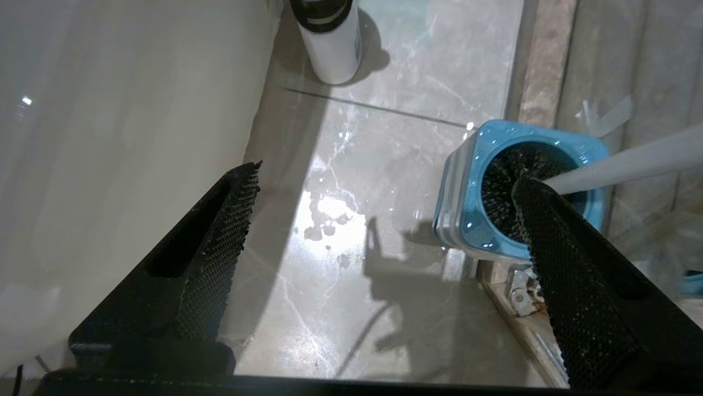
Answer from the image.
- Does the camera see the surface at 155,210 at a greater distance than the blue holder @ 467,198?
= yep
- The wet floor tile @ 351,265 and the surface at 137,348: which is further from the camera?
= wet floor tile @ 351,265
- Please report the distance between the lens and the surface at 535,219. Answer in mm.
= 107
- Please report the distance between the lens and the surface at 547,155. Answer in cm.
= 29.0
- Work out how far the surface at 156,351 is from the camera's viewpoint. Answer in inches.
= 2.4
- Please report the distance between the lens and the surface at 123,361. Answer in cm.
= 6.0
